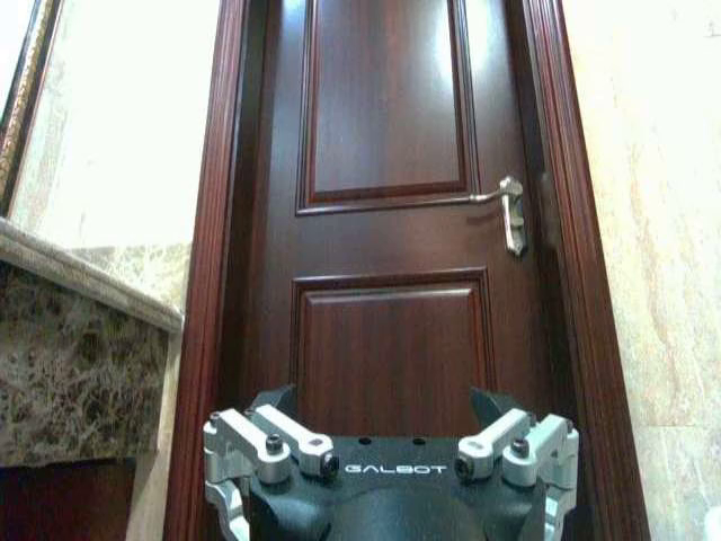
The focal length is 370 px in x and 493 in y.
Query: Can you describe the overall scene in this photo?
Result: A closed, dark reddish-brown wooden door with raised panels and a metal lever handle stands between pale stone-like walls. To the left is a stone counter or ledge with part of an ornate frame above it. A black gripper with silver-coloured finger linkages reaches in from the bottom edge.
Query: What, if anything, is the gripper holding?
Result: Nothing; it is empty.
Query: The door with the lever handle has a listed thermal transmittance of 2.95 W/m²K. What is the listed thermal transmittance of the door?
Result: 2.95 W/m²K
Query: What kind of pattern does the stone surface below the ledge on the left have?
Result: It has a mottled, veined, marble-like pattern in dark brown and lighter tones.
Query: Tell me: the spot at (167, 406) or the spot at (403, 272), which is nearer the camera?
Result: the spot at (167, 406)
